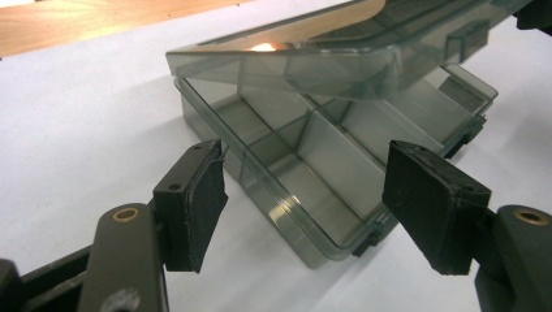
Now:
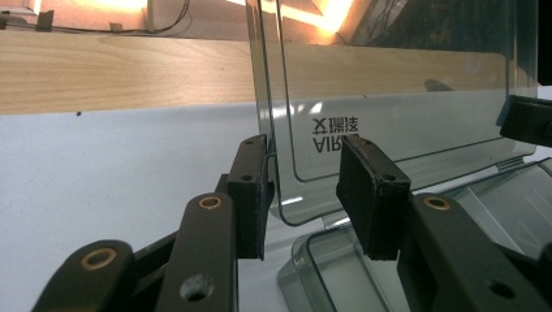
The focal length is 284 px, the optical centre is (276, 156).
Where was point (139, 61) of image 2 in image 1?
[38, 22]
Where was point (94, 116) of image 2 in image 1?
[13, 58]
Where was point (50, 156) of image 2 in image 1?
out of view
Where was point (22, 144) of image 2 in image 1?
out of view
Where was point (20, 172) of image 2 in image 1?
out of view
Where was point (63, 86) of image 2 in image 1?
out of view
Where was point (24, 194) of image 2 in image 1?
out of view
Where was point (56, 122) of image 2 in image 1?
out of view
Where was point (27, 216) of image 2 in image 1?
out of view
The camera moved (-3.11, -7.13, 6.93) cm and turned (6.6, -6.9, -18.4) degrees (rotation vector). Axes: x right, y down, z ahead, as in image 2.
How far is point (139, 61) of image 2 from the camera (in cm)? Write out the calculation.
Same point in image 1: (38, 22)
Lens distortion: small
With the camera's turn undone = (38, 22) rotated by (-6.6, 6.9, 18.4) degrees = (142, 14)
Shift in y = 14 − 61 = -47 px
Pixels from centre = 14 − 156 = -142 px
Depth = (focal length × move down − pixels from centre × move ahead) / shift = (284 × (-7.13) − (-142) × 6.93) / (-47) = (-2024.92 − (-984.06)) / (-47) = -1040.86 / (-47) = 22.1 cm
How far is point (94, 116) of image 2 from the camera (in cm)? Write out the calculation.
Same point in image 1: (13, 58)
Lens distortion: small
With the camera's turn undone = (13, 58) rotated by (-6.6, 6.9, 18.4) degrees = (112, 37)
Shift in y = 37 − 116 = -79 px
Pixels from centre = 37 − 156 = -119 px
Depth = (focal length × move down − pixels from centre × move ahead) / shift = (284 × (-7.13) − (-119) × 6.93) / (-79) = (-2024.92 − (-824.67)) / (-79) = -1200.25 / (-79) = 15.2 cm
